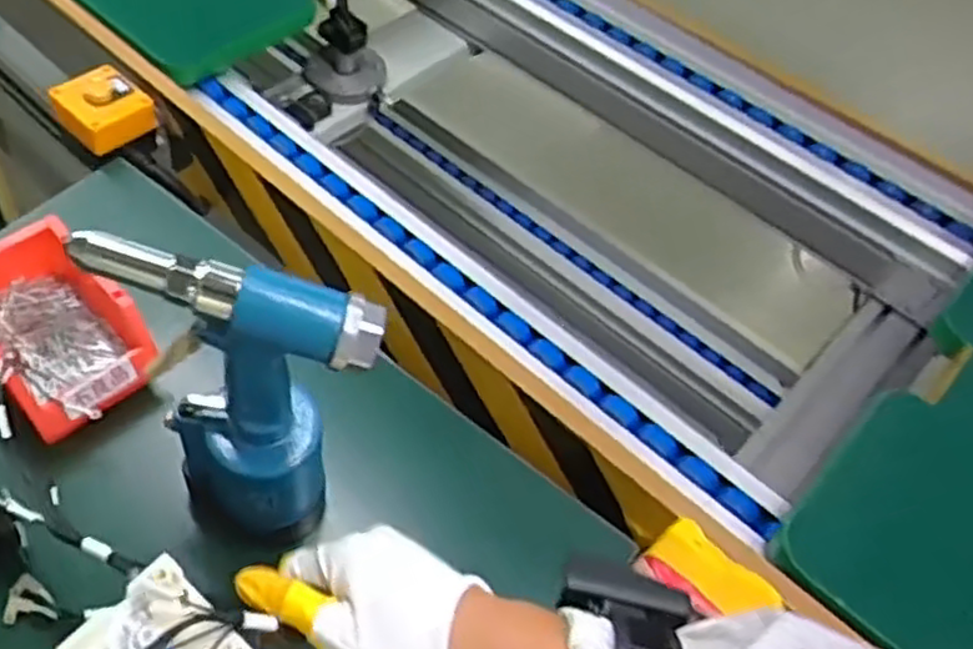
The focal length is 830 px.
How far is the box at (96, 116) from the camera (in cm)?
84.4
